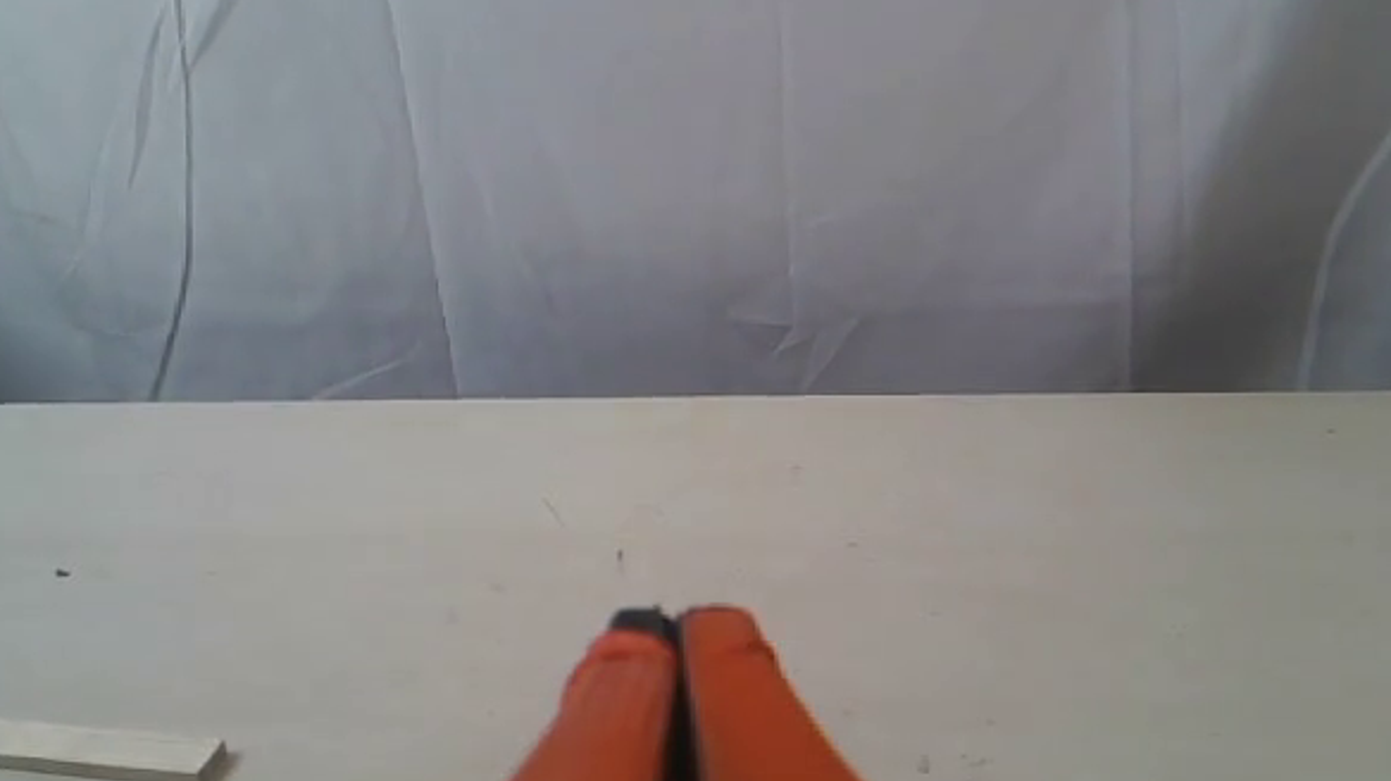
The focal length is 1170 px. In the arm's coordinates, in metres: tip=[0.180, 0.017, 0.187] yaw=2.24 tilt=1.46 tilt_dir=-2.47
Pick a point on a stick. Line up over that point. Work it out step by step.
Stick: at (77, 751)
Spot straight below the gripper: below the picture
Error right in the picture: about -0.239 m
Error up in the picture: about 0.245 m
Picture right, in the arm's axes = (cos(yaw), sin(yaw)) = (cos(2.24), sin(2.24)) = (-0.620, 0.784)
Picture up, in the arm's axes = (-sin(yaw), cos(yaw)) = (-0.784, -0.620)
Move = error right * picture right + error up * picture up = -0.239 * (-0.620, 0.784) + 0.245 * (-0.784, -0.620) = (-0.044, -0.339) m
Goal = tip + move = (0.180, 0.017) + (-0.044, -0.339) = (0.136, -0.322) m
Distance to move = sqrt((-0.044)^2 + (-0.339)^2) = 0.342 m
Already lined up (within 0.02 m)? 0.342 >= 0.02, so no
